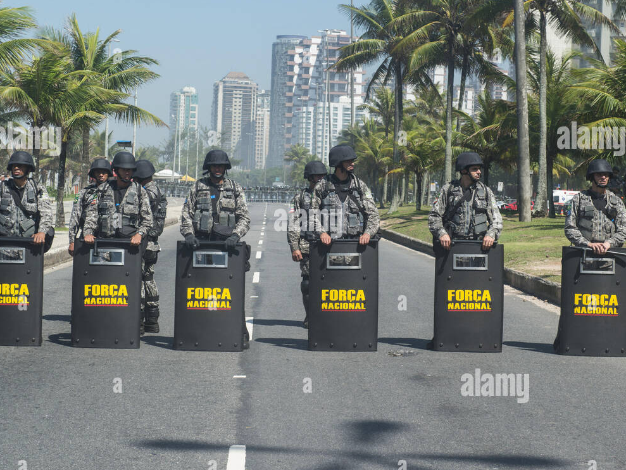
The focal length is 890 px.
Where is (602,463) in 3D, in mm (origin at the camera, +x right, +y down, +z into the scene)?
(1792, 1411, 5509)

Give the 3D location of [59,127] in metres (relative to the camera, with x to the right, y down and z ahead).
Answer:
(-8.08, -3.44, 28.52)

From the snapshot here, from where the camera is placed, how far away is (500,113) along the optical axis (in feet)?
135

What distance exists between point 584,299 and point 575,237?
660mm

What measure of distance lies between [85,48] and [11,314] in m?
24.6

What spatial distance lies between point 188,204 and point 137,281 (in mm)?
1043

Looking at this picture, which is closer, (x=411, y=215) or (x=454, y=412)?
(x=454, y=412)

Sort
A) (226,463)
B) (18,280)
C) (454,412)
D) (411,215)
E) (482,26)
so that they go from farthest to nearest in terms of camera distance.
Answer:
(411,215), (482,26), (18,280), (454,412), (226,463)

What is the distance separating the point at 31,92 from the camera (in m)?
27.3

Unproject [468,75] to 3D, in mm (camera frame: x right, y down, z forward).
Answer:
(7699, -7869, 44373)

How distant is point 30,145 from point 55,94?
7.03 feet

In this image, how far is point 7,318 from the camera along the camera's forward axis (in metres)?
9.15

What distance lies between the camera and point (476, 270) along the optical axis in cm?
925

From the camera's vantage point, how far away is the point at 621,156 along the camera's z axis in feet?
107

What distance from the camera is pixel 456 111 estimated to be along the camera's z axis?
4647cm

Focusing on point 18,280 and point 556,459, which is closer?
point 556,459

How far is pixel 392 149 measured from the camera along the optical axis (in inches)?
2366

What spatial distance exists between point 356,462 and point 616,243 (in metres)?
5.13

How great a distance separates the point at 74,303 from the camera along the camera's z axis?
920 centimetres

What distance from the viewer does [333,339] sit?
30.3 ft

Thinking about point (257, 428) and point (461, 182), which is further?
point (461, 182)

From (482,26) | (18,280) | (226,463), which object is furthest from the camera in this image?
(482,26)

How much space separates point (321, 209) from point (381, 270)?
10.1 m
